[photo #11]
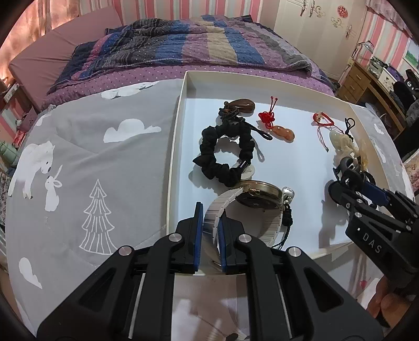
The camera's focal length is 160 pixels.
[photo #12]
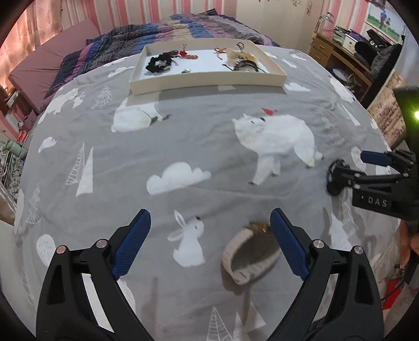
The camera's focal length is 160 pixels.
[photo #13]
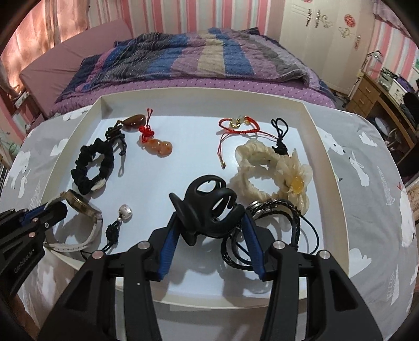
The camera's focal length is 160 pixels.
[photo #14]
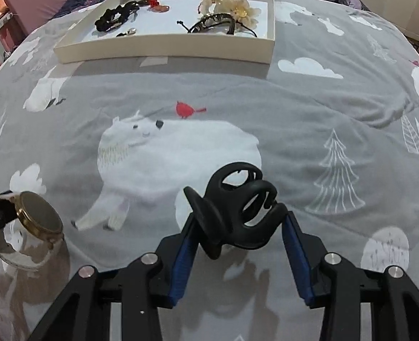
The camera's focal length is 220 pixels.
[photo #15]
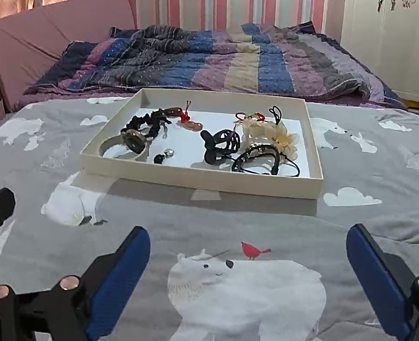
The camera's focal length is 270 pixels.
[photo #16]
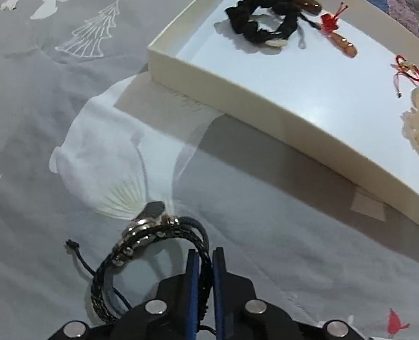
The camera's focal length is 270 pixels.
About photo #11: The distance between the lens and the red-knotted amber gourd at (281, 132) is 19.2 cm.
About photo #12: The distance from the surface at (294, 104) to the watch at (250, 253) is 28.8 cm.
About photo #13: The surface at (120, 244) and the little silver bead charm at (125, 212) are 3.3 cm apart.
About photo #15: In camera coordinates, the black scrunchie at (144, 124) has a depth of 48.1 cm.
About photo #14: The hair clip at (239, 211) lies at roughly 10.7 cm from the camera.
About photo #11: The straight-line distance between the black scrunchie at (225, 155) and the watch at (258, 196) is 7.0 cm.
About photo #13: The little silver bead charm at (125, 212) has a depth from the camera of 14.1 cm.
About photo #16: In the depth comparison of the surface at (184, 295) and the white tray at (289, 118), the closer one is the surface at (184, 295).
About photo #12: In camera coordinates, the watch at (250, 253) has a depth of 15.8 cm.
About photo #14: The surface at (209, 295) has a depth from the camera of 13.4 cm.
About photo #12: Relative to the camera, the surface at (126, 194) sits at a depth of 18.5 cm.
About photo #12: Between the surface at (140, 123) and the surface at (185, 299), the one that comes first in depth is the surface at (185, 299).
